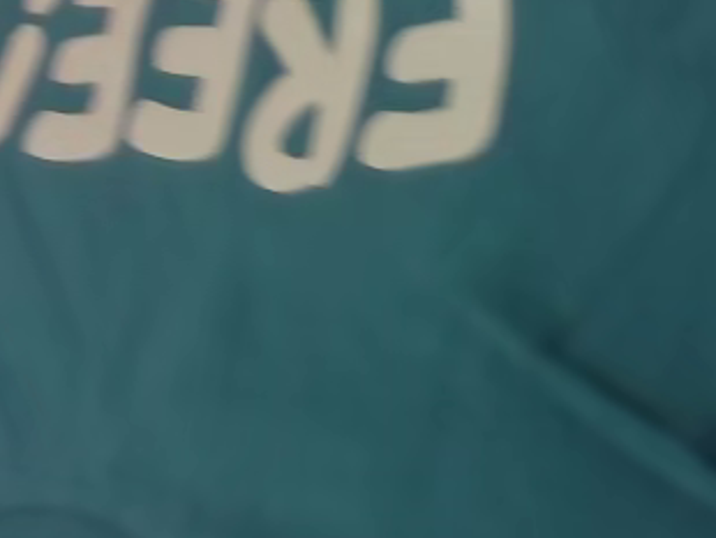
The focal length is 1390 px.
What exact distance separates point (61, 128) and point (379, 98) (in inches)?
4.18

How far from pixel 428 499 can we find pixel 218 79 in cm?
12.4

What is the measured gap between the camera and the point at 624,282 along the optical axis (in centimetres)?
24.8

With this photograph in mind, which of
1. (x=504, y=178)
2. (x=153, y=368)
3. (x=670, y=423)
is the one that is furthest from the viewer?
(x=153, y=368)

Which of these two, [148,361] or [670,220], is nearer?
[670,220]

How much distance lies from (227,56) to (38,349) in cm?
8.6

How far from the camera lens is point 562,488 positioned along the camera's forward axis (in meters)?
0.244

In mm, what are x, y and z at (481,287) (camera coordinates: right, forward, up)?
(24, 268, -4)

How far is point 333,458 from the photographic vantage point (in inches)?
11.00

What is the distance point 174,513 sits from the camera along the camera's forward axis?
0.304 m

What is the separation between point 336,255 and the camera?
0.295 m

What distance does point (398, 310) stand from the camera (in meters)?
0.280

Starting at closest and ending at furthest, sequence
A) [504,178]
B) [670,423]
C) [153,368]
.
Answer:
[670,423] < [504,178] < [153,368]

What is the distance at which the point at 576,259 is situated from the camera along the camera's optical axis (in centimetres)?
25.6

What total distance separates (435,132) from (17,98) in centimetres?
14.6

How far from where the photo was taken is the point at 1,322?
0.364m

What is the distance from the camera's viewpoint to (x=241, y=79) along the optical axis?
330 mm

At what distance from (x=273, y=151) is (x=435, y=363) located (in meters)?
0.073

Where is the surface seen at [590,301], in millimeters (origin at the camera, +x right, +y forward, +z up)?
(42, 251, -6)

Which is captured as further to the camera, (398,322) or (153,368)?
(153,368)

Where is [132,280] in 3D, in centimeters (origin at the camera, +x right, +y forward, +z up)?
(-5.3, 33.5, -0.3)

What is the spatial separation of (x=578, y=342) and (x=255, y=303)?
8.4cm

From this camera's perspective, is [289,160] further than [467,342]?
Yes
